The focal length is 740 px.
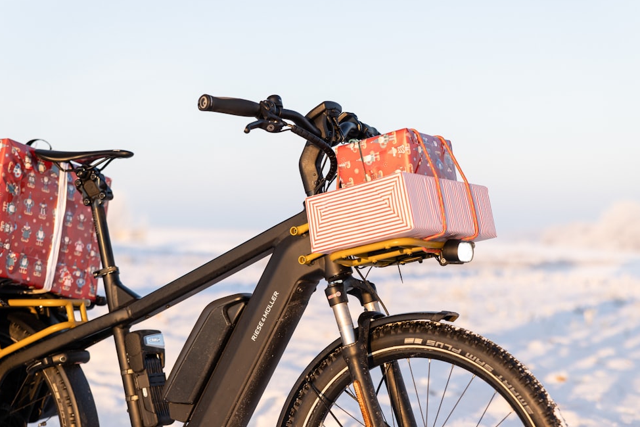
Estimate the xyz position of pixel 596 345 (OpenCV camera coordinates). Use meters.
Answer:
(2.51, 1.20, 6.74)

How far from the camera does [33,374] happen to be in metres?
3.42

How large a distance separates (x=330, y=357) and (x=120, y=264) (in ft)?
33.0

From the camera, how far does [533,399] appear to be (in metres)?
2.09

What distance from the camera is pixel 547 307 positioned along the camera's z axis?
8834mm

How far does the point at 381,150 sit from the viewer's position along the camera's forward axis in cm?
223

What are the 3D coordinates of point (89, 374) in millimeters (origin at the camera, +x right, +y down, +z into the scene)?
(-1642, 1150, 5299)

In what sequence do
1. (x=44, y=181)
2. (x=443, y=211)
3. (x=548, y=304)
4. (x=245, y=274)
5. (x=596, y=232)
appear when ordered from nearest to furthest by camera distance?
(x=443, y=211) < (x=44, y=181) < (x=548, y=304) < (x=245, y=274) < (x=596, y=232)

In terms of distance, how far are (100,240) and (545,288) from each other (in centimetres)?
876

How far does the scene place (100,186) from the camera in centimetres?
311

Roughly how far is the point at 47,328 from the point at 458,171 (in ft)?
6.29

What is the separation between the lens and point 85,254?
3.48 metres

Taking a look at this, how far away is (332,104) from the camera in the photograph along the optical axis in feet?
8.07

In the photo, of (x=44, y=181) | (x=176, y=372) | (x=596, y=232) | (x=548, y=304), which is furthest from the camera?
(x=596, y=232)

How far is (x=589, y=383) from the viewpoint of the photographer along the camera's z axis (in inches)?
207

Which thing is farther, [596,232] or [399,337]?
[596,232]

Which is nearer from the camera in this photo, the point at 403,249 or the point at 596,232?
the point at 403,249

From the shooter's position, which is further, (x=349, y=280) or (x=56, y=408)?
(x=56, y=408)

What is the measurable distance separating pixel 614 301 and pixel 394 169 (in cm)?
809

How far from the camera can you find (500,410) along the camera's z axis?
4.42 m

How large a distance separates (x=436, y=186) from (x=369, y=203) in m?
0.21

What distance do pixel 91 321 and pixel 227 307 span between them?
0.70 m

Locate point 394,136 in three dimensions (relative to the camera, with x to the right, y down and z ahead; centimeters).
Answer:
(22, -23, 221)
